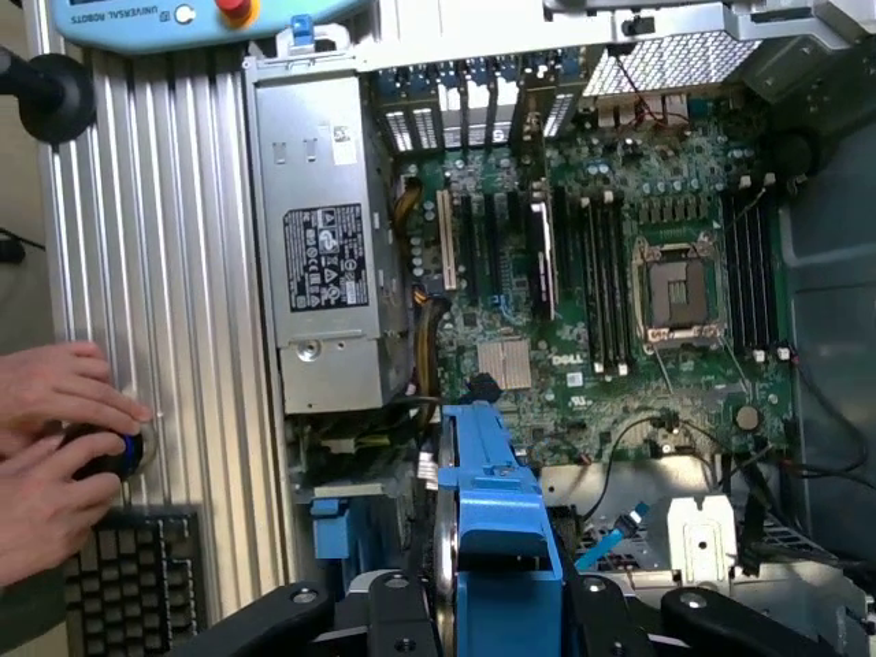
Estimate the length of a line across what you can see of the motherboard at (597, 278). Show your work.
True size ≈ 28.4 cm
Opposite edges: (580, 111), (614, 434)
Size in the image = sqrt((614 - 580)^2 + (434 - 111)^2) = 325 px
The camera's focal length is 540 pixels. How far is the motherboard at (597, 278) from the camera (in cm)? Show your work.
Distance = focal length * true size / size in the image = 540 * 28.4 / 325 = 47.2 cm
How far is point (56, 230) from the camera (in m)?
0.53
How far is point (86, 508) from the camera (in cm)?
44.3
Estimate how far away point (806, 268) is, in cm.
43.7
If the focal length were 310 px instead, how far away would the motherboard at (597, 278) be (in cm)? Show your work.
Distance = focal length * true size / size in the image = 310 * 28.4 / 325 = 27.1 cm
